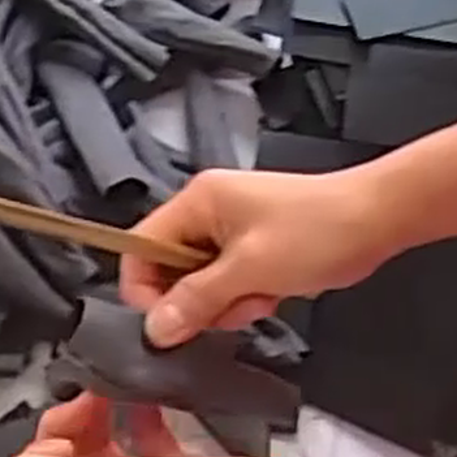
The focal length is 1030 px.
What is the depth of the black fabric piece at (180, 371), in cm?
49.9
